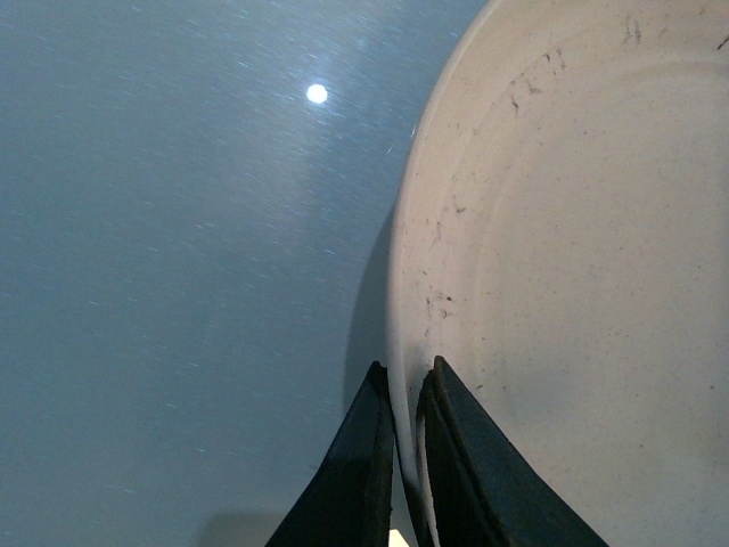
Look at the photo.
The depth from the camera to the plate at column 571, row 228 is 122 mm.
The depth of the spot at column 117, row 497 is 116 mm.
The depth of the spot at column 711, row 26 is 136 mm.
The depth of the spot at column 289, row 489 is 122 mm.
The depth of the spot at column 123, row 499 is 116 mm.
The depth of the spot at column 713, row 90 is 140 mm.
